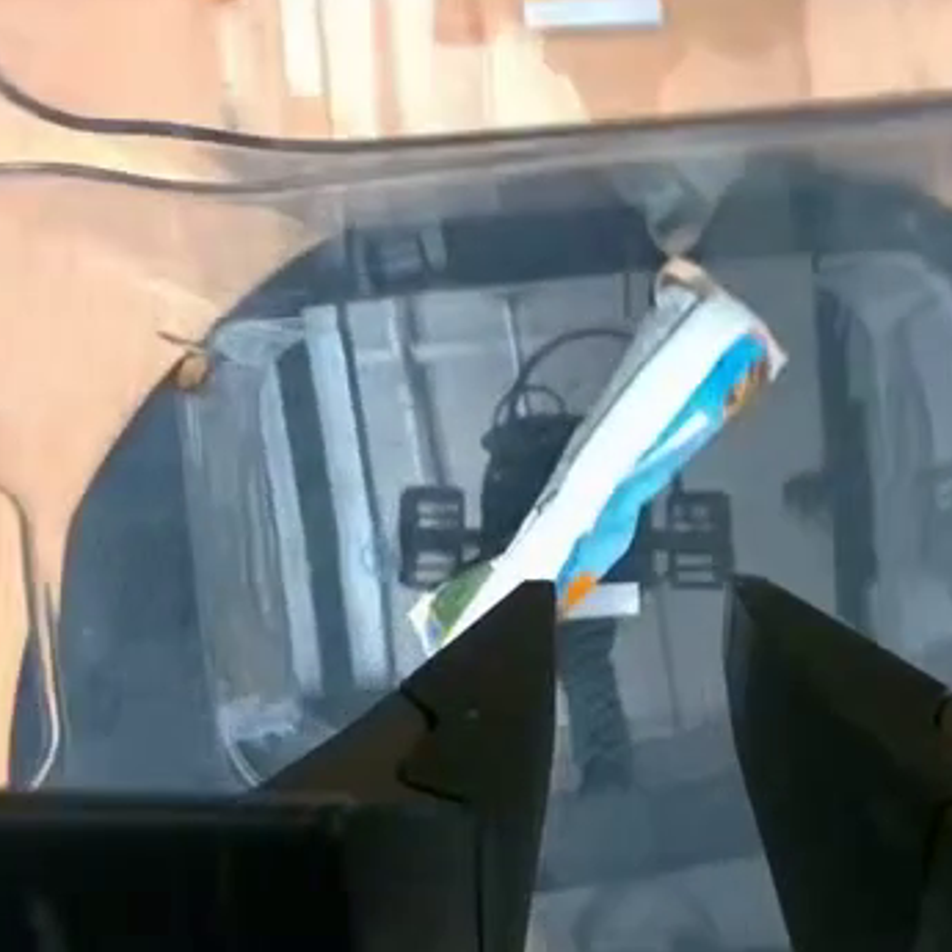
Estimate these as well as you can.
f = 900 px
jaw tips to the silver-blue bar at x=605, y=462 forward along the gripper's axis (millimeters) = 116
